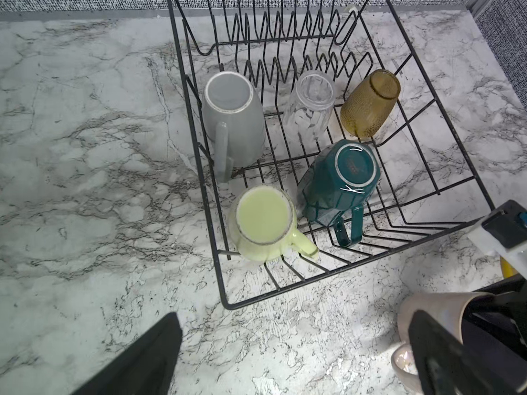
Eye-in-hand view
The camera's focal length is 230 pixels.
**Question:** Is the amber tumbler too far for the gripper's fingertips, given they can travel 0.23 metres at most? Answer yes or no.
**Answer:** Yes.

**Question:** To reach the amber tumbler, which way would the pale yellow-green mug at x=263, y=232 need to slide across the image, right or left?
**Answer:** Right.

**Question:** compared to the pale yellow-green mug at x=263, y=232, is the amber tumbler closer to or farther from the camera?
**Answer:** Farther.

**Question:** Does a move to the right take the gripper away from the dark teal mug at x=339, y=180? Answer yes or no.
**Answer:** No.

